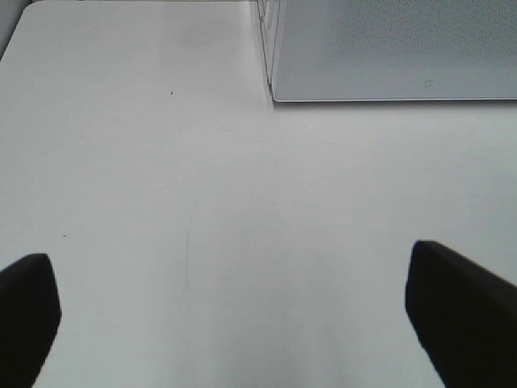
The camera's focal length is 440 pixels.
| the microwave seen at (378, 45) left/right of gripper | Right |
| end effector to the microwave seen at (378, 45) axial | 40.4 centimetres |
